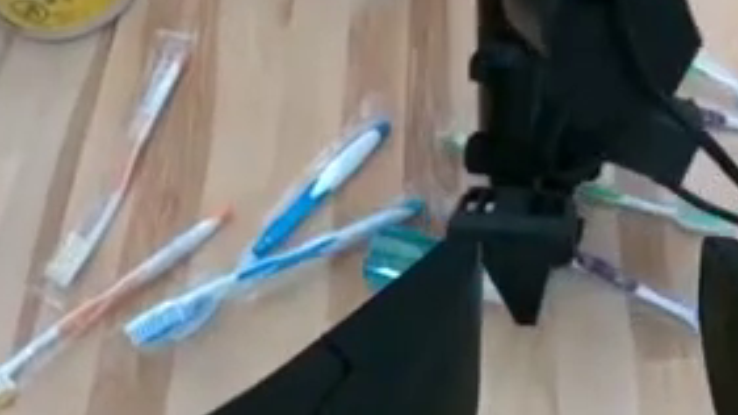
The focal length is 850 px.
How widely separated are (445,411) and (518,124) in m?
0.33

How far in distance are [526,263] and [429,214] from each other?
0.17 m

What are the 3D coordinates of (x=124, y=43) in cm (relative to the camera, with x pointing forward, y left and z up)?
(65.4, 17.6, 12.2)

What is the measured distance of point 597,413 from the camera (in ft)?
1.50

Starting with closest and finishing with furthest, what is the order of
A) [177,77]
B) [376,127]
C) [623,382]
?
1. [623,382]
2. [376,127]
3. [177,77]

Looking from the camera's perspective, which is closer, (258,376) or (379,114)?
(258,376)

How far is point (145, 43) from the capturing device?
2.133ft

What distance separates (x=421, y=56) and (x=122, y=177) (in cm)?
21.4

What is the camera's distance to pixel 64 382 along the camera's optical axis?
0.53 m

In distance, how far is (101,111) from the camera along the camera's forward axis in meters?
0.63

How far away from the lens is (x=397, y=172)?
1.815 feet

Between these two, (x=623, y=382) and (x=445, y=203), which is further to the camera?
(x=445, y=203)

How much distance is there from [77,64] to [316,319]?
28.2cm

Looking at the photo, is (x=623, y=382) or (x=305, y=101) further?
(x=305, y=101)

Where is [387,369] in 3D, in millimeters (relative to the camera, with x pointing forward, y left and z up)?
(72, -2, -13)

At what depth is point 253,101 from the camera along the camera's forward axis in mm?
605

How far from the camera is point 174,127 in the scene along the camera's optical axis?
1.992ft

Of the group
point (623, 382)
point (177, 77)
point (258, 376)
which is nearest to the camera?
point (623, 382)

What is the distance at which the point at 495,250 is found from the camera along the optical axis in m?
0.37

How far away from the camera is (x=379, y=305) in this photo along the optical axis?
0.09 metres

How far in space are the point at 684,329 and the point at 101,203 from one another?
1.233 ft

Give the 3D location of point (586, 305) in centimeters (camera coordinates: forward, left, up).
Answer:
(48.4, -12.6, -5.7)

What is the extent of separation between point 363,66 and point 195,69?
0.400ft
